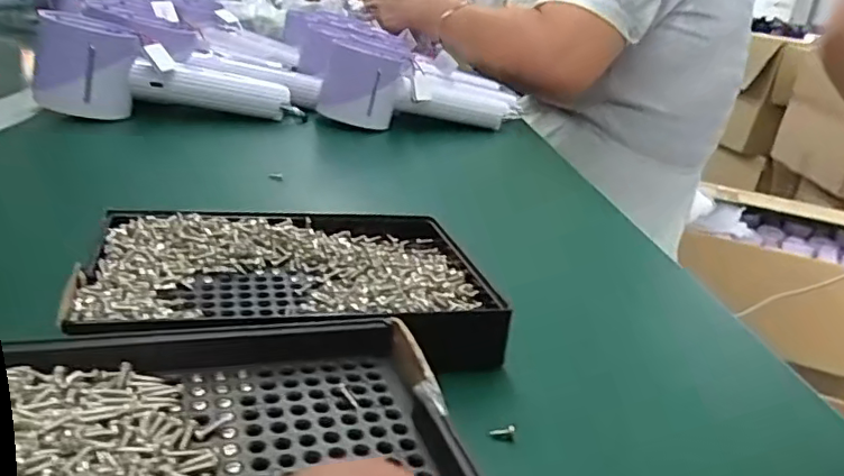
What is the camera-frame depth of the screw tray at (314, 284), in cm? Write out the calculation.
Opposite edges: (73, 269), (512, 318)
Physical span parallel to the image plane: about 16.0 cm
Apparent span = sqrt((512 - 73)^2 + (318 - 269)^2) = 442 px
Focal length: about 650 px
Depth = focal length * physical span / apparent span = 650 * 16.0 / 442 = 23.5 cm
